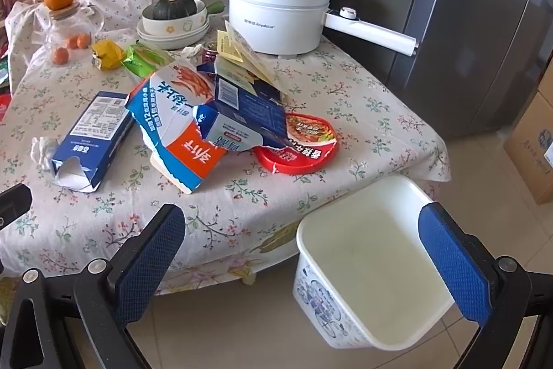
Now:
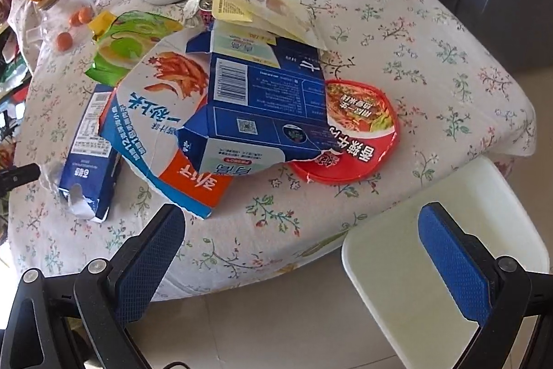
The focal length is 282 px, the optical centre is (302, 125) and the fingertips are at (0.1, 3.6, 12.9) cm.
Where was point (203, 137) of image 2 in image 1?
[215, 112]
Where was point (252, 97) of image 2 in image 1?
[241, 106]
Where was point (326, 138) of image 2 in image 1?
[287, 143]
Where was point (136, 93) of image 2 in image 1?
[165, 82]
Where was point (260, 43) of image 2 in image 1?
[244, 79]
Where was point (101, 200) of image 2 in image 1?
[98, 170]
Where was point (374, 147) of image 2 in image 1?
[321, 150]
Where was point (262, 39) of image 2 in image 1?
[245, 77]
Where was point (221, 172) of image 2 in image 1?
[219, 143]
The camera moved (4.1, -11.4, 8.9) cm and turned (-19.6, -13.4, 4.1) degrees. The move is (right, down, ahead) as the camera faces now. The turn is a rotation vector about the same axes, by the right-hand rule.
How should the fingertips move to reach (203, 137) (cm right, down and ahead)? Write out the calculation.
Same point in image 1: (215, 112)
Lens distortion: small
Corrected for the turn = (215, 112) rotated by (19.6, 13.4, -4.1) degrees = (276, 17)
Parallax in y = 17 − 137 = -120 px
Pixels from centre = 17 − 125 = -108 px
Depth = (focal length × move down − pixels from centre × move ahead) ÷ parallax = (282 × (-11.4) − (-108) × 8.9) ÷ (-120) = (-3214.8 − (-961.2)) ÷ (-120) = -2253.6 ÷ (-120) = 18.8 cm
Right of the camera ≈ -6.9 cm
Down from the camera ≈ 0.8 cm
From the fingertips = (right, down, depth) − fingertips = (-6.9, 0.8, 18.8) − (0.1, 3.6, 12.9) = (-7.0, -2.8, 5.9) cm
If I closed now, would that point be between the fingertips? no
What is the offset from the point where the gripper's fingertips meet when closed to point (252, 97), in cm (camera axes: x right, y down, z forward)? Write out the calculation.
Same point in image 1: (241, 106)
Lens distortion: small
Corrected for the turn = (241, 106) rotated by (19.6, 13.4, -4.1) degrees = (301, 7)
Parallax in y = 7 − 97 = -90 px
Pixels from centre = 7 − 125 = -118 px
Depth = (focal length × move down − pixels from centre × move ahead) ÷ parallax = (282 × (-11.4) − (-118) × 8.9) ÷ (-90) = (-3214.8 − (-1050.2)) ÷ (-90) = -2164.6 ÷ (-90) = 24.1 cm
Right of the camera = (x − centre x) × depth ÷ focal length = (252 − 302) × 24.1 ÷ 282 = -4.3 cm
Down from the camera = (y − centre y) × depth ÷ focal length = (97 − 125) × 24.1 ÷ 282 = -2.4 cm
From the fingertips = (right, down, depth) − fingertips = (-4.3, -2.4, 24.1) − (0.1, 3.6, 12.9) = (-4.4, -6.0, 11.2) cm
If I closed now, would that point be between the fingertips? no
